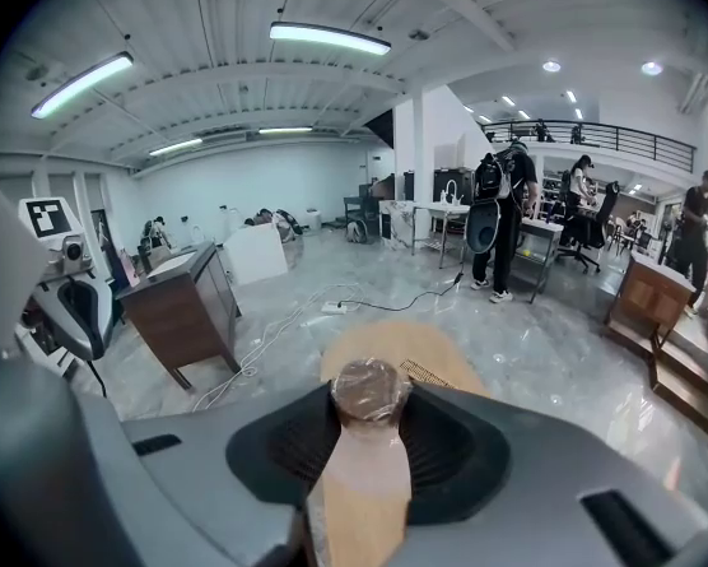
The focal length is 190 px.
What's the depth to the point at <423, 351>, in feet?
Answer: 2.2
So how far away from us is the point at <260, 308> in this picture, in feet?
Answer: 6.5
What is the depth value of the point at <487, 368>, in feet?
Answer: 3.4
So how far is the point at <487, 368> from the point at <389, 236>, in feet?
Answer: 9.2
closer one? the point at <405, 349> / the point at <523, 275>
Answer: point at <405, 349>
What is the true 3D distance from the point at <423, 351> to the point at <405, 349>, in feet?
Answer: 0.2
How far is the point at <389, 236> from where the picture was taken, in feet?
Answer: 11.3
